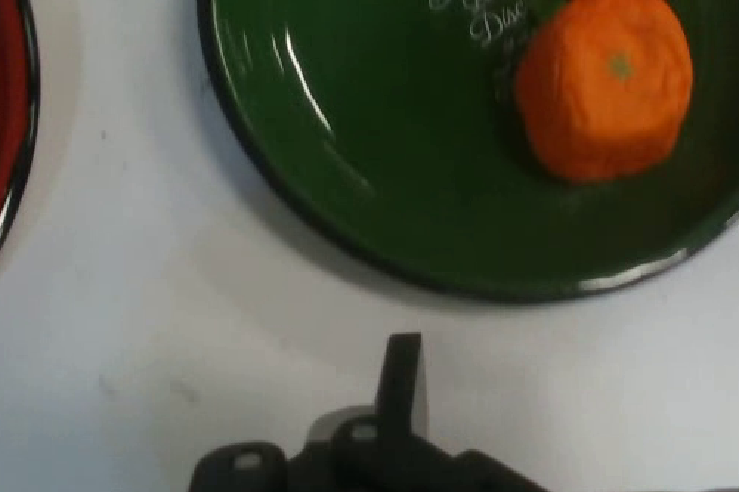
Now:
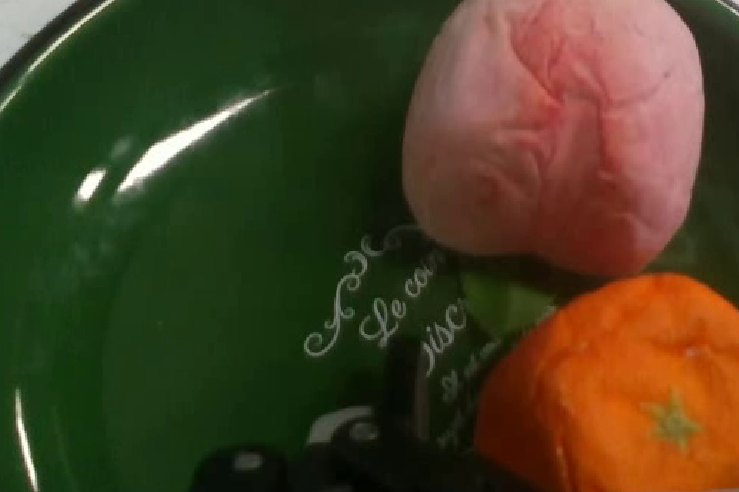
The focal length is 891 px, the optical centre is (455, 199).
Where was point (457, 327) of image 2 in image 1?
[520, 13]
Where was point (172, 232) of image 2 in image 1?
out of view
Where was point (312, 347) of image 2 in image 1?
[433, 3]
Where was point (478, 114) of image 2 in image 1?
out of view
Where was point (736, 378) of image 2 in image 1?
[663, 53]
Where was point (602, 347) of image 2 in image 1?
[594, 19]
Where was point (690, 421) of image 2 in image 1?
[630, 68]
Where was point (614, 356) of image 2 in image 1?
[599, 25]
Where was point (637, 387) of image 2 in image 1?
[607, 44]
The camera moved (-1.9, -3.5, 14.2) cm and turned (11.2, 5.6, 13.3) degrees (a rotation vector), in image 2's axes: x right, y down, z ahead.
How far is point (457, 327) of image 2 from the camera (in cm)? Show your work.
In image 1: (520, 13)
Lens distortion: small
Without the rotation = (520, 13) rotated by (-11.2, -5.6, -13.3) degrees = (409, 189)
Shift in y = 189 - 327 = -138 px
Pixels from centre = 189 - 199 = -10 px
Depth = (focal length × move down - pixels from centre × move ahead) / shift = (891 × (-3.5) - (-10) × 14.2) / (-138) = (-3118.5 - (-142)) / (-138) = -2976.5 / (-138) = 21.6 cm
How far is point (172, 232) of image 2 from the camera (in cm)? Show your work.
In image 1: out of view, so can't triangulate
Estimated depth ≈ 21.4 cm
